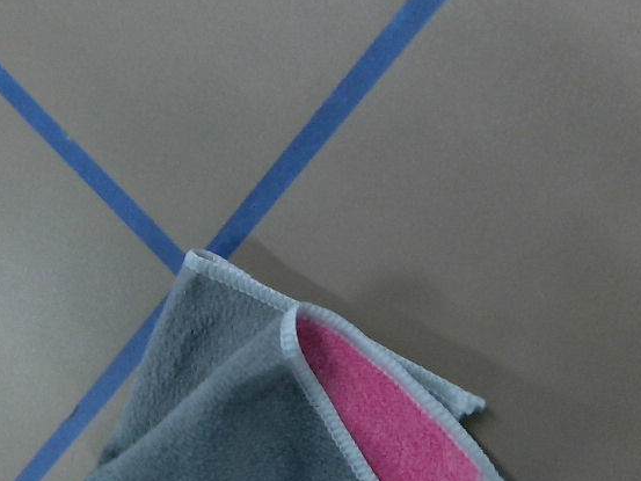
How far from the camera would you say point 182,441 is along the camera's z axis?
0.187m

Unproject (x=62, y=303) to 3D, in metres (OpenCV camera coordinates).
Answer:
(-0.117, 0.028, 0.244)

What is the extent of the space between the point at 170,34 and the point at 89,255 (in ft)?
0.330

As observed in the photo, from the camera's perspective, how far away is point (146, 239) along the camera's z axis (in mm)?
225

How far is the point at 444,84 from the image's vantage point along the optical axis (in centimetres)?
17.8

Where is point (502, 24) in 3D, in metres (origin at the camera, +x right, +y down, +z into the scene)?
(0.059, -0.070, 0.170)

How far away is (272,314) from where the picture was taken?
19.7 centimetres

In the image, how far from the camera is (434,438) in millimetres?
178

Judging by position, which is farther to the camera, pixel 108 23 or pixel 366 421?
pixel 108 23

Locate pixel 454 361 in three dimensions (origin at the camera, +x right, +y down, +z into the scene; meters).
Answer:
(0.047, 0.042, 0.187)

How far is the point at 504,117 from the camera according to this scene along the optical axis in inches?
6.82

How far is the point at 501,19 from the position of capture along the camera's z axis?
170 millimetres

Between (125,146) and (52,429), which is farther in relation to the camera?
(52,429)

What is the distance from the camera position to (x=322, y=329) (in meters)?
0.187

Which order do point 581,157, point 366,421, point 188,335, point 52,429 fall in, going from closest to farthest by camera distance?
point 581,157, point 366,421, point 188,335, point 52,429

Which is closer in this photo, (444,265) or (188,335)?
(444,265)

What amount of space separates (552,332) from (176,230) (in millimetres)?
146

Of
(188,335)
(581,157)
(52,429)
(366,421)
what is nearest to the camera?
(581,157)

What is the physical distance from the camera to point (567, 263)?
172 mm

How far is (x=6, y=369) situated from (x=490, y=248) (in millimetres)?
231

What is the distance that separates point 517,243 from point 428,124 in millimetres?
50

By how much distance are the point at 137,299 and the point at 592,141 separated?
0.184 m

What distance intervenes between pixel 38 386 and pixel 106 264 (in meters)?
0.073
